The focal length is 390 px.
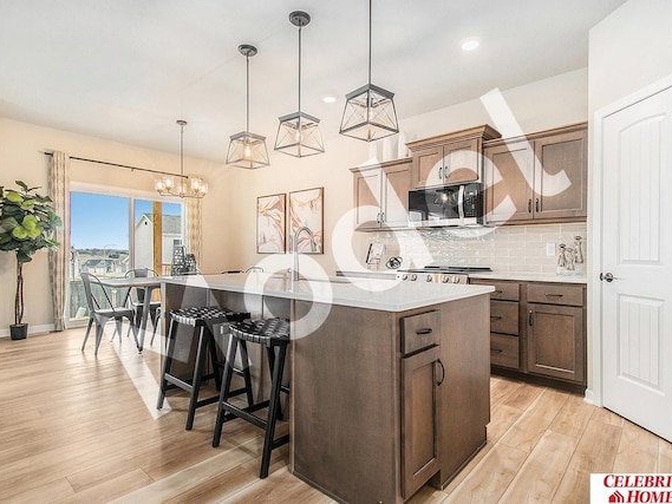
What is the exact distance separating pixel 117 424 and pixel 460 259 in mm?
3479

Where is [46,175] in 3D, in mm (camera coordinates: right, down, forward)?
(-3917, -1039, 5196)

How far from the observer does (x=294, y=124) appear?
276cm

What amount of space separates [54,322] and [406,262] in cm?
472

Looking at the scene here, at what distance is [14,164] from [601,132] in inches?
251

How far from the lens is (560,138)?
333 cm

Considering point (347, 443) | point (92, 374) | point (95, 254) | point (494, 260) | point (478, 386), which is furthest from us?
point (95, 254)

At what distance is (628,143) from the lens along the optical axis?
8.57ft

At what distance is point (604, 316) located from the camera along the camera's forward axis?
9.09 feet

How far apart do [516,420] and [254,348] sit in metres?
1.78

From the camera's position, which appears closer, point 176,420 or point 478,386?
point 478,386

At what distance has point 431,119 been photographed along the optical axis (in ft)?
15.2

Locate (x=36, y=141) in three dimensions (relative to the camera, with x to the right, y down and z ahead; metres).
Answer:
(-3.98, -1.47, 5.09)

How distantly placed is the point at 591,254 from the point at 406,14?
7.19 ft

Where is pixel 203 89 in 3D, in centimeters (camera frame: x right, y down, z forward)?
(-137, -169, 400)

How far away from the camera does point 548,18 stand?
2.82 m

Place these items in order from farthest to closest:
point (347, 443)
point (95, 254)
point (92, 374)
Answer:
1. point (95, 254)
2. point (92, 374)
3. point (347, 443)

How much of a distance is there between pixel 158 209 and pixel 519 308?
18.7 ft

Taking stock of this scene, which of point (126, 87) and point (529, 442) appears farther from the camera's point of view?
point (126, 87)

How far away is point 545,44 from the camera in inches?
124

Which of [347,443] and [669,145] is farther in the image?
[669,145]

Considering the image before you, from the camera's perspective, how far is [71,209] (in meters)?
5.49

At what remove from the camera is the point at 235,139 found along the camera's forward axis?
10.1ft
